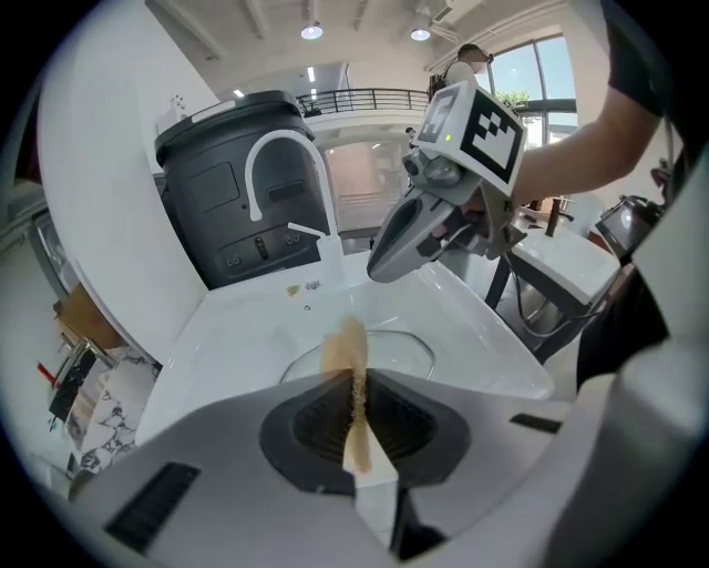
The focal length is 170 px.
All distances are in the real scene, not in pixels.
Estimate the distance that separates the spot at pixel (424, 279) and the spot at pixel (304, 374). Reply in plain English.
0.374 m
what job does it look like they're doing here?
Probably cleaning a sink with a brush
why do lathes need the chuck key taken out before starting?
A key left in the chuck can be flung out at high speed when the spindle starts and injure someone.
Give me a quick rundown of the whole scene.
A wrist-style fisheye view shows a gripper holding a tan-bristled, brush-like item over a glossy white basin with a white faucet. A person on the right holds a second grey gripper with a black-and-white marker on it, and a big dark plastic container stands behind the basin. The room is bright and high-ceilinged, with a railing and large windows in the back.
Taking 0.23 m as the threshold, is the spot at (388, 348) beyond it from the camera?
Yep
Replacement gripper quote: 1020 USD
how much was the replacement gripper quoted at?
1020 USD
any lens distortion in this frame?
Yes, strong fisheye with dark corners
